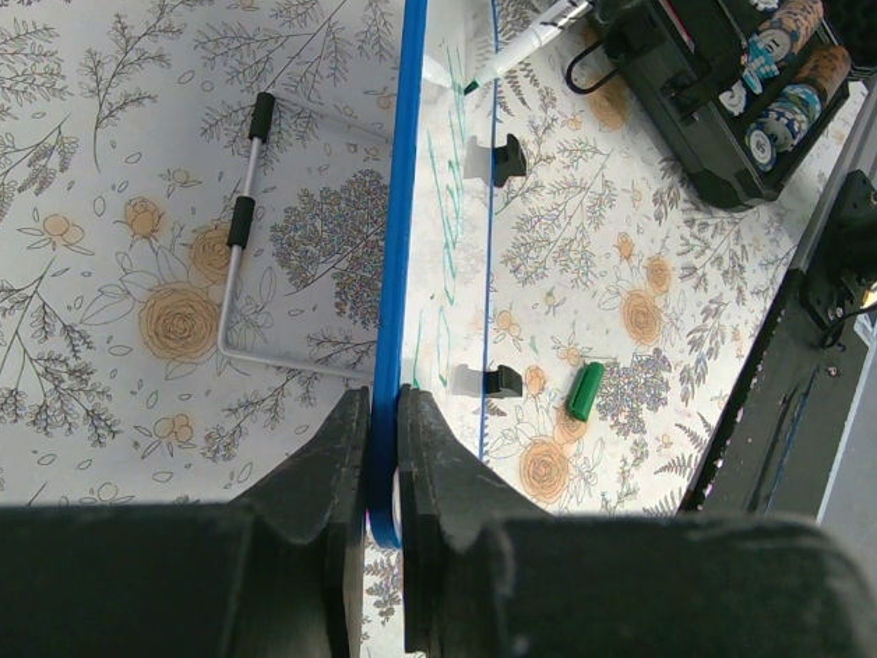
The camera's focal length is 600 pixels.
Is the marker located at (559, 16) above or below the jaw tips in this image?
above
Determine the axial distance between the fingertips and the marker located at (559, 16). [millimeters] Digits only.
164
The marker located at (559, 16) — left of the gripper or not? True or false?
false
